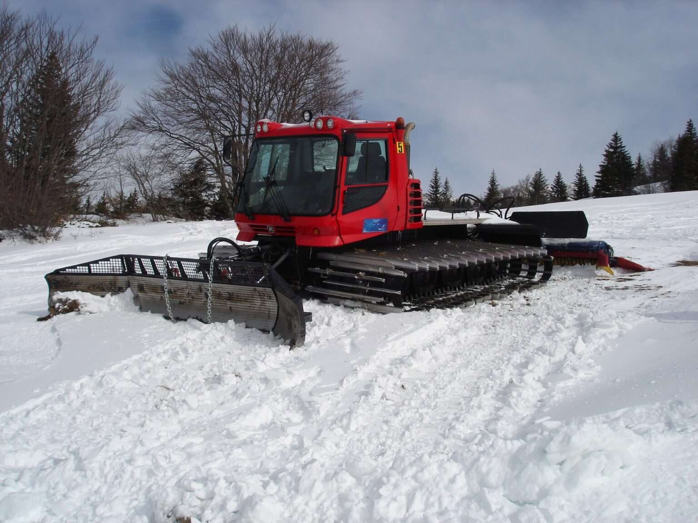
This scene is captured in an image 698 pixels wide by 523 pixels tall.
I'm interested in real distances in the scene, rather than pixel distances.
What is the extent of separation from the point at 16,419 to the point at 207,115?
70.7ft

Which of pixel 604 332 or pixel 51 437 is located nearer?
pixel 51 437

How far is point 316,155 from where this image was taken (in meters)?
6.64

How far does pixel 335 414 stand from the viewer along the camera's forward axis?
3.56 metres

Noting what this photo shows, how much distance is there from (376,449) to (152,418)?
59.2 inches

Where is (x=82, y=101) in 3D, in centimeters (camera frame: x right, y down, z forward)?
(-830, -498, 1642)

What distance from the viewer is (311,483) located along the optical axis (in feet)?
8.70

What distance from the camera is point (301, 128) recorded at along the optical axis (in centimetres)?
675

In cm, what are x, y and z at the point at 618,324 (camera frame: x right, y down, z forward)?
(259, 61, 505)

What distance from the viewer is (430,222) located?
8.03 m

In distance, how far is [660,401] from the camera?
9.82 ft

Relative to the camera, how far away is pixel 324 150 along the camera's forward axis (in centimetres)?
659

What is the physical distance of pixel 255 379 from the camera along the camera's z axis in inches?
161

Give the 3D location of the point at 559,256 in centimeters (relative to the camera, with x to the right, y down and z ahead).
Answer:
(396, -9, 993)

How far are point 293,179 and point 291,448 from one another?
427cm

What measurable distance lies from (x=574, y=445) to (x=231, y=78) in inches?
919

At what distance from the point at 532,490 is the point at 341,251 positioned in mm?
4667

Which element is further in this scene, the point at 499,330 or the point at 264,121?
the point at 264,121

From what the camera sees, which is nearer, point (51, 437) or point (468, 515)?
point (468, 515)

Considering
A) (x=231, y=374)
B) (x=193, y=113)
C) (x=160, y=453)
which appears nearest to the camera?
(x=160, y=453)

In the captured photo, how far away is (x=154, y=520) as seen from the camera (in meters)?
2.48

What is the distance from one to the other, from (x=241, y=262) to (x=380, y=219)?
2.16 m

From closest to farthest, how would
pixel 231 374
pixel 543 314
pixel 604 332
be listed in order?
pixel 231 374 → pixel 604 332 → pixel 543 314
